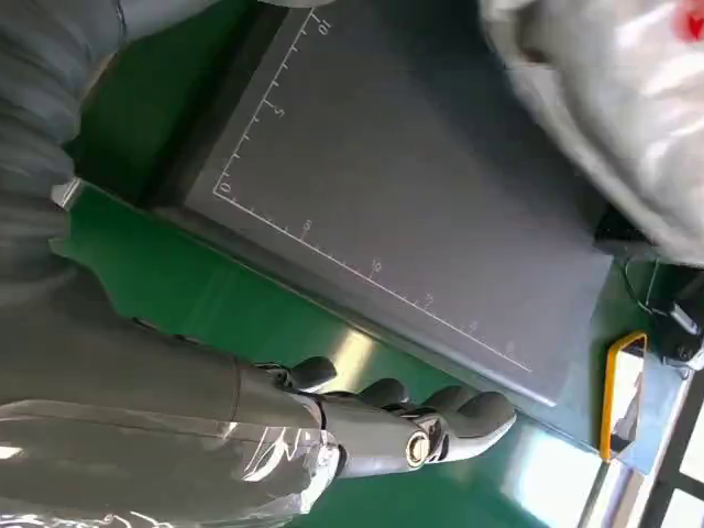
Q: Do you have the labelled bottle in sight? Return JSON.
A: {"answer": false}
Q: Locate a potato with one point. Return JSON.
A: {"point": null}
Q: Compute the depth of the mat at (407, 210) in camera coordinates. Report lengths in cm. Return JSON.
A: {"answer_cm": 26.3}
